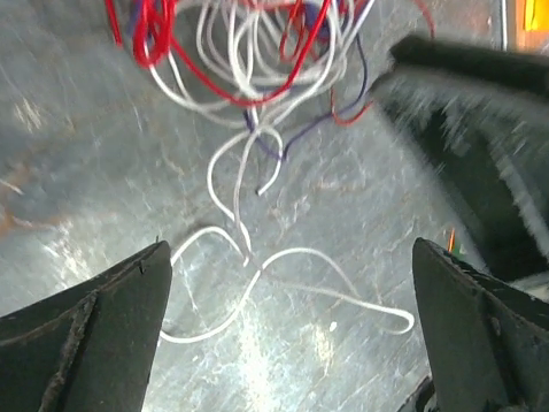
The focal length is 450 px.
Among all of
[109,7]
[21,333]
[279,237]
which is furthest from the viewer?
[279,237]

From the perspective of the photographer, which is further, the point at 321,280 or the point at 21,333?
the point at 321,280

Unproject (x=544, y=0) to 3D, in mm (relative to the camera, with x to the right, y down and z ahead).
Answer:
(239, -181, 378)

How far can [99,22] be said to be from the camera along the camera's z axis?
0.523 feet

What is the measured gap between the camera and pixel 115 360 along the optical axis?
0.11m

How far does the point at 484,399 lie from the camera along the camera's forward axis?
92mm

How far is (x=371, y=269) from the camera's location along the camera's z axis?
32.5 centimetres

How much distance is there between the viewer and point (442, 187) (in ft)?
0.48

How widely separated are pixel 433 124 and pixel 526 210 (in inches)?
1.58

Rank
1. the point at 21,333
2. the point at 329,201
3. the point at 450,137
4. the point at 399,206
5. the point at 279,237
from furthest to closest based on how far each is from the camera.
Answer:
the point at 399,206 → the point at 329,201 → the point at 279,237 → the point at 450,137 → the point at 21,333

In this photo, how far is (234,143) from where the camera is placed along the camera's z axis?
0.21 meters

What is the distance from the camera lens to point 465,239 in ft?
0.49

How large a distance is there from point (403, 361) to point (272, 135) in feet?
0.89

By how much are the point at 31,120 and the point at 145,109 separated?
0.04 metres

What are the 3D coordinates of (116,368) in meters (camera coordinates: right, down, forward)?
(-0.037, 0.038, 0.107)

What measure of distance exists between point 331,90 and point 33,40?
15.2 centimetres

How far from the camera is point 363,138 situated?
28.3 centimetres

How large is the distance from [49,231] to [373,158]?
0.659 feet

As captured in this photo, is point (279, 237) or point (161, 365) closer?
point (161, 365)

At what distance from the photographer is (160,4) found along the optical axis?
15.7 centimetres

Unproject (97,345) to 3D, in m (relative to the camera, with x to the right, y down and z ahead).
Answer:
(-0.037, 0.029, 0.097)

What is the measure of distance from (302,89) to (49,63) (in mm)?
124

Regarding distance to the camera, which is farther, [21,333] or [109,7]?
[109,7]
